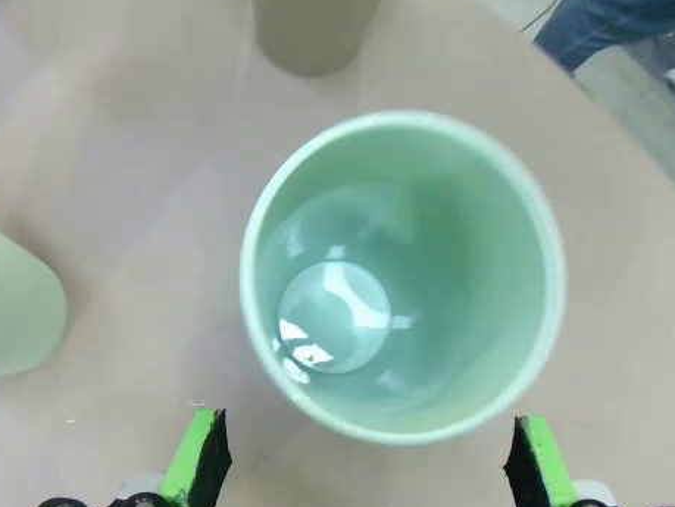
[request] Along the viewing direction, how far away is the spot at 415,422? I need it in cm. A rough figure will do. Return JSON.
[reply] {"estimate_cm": 14}
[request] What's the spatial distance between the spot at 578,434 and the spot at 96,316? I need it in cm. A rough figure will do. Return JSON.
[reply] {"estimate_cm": 30}
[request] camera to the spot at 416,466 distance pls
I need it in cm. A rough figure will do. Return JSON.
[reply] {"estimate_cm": 28}
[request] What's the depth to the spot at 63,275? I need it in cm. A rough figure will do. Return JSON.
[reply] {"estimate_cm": 27}
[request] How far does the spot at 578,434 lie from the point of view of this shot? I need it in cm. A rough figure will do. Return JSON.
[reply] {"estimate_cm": 30}
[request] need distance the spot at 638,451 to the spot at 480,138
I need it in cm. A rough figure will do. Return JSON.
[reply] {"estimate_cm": 28}
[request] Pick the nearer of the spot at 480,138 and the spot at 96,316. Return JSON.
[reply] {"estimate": "spot at 480,138"}
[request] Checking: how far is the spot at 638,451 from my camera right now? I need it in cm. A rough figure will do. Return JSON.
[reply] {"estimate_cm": 30}
